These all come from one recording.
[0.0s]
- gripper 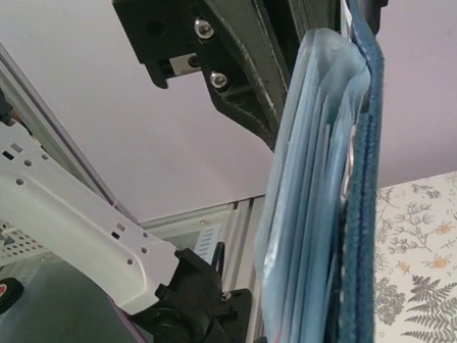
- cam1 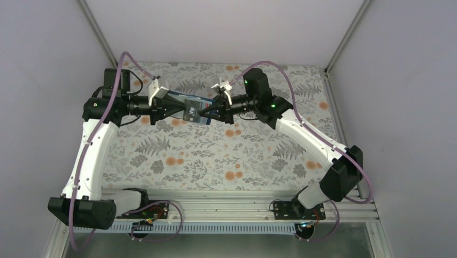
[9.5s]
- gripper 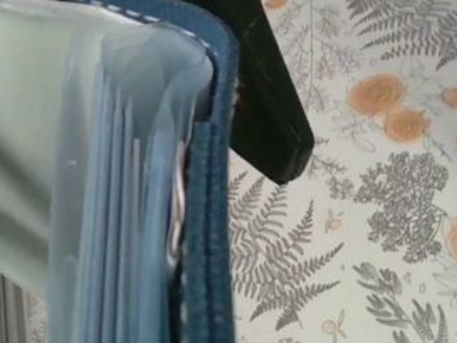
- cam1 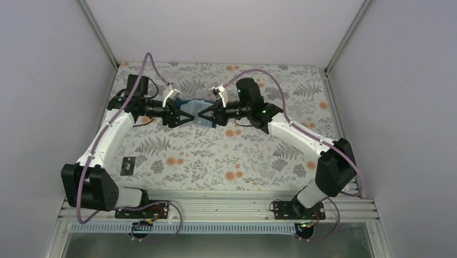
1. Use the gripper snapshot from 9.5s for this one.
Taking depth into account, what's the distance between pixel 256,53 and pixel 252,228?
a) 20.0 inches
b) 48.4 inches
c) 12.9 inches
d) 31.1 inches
c) 12.9 inches
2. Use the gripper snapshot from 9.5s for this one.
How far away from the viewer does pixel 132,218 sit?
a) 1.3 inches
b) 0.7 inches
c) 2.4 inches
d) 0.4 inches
c) 2.4 inches
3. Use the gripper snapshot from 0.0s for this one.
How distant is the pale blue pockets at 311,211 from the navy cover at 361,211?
0.3 inches
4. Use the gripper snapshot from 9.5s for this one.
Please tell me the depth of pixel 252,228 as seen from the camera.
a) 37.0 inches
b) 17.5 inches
b) 17.5 inches
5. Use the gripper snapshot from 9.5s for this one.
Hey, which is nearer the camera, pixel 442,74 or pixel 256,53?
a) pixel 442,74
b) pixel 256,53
b) pixel 256,53
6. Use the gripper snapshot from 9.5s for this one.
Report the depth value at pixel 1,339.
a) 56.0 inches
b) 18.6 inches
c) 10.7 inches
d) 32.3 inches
b) 18.6 inches
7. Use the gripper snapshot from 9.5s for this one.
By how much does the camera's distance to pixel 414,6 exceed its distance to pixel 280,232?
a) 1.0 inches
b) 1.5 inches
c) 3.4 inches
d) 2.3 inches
c) 3.4 inches
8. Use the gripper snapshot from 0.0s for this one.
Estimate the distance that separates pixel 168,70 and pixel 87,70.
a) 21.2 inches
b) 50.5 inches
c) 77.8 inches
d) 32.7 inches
a) 21.2 inches
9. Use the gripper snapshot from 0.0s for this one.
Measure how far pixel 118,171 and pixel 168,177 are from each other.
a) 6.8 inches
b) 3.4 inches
b) 3.4 inches
